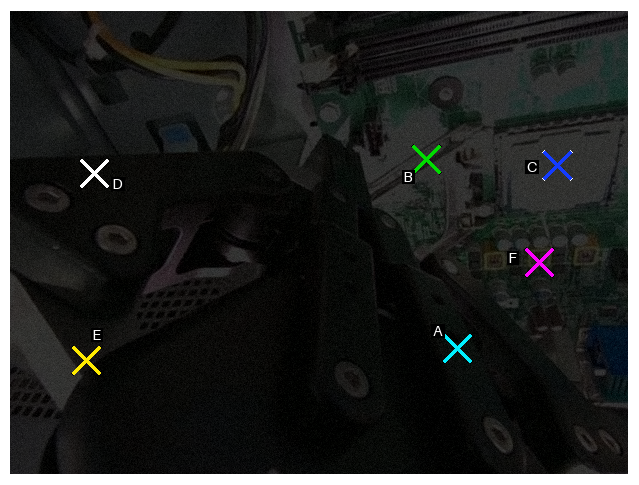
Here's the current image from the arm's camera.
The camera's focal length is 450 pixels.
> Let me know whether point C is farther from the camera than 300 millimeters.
No
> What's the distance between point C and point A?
Measured point to point, point C and point A are 113 millimeters apart.
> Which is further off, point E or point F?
Of the pair point E and point F, the one farther out is point F.
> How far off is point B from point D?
Taking depth into account, point D and point B are 135 millimeters apart.
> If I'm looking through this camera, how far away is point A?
The distance between the lens and point A is 89 millimeters.
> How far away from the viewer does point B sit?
Point B appears at a camera distance of 184 millimeters.
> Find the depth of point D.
Measured from the camera, point D is 83 millimeters away.
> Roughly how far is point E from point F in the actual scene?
The real-world distance between point E and point F is approximately 192 millimeters.
